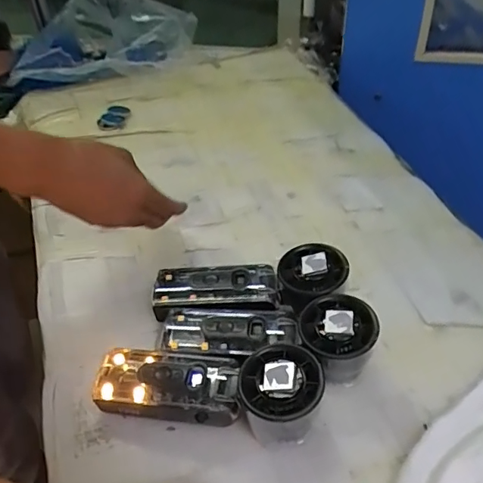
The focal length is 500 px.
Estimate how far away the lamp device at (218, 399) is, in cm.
36.4
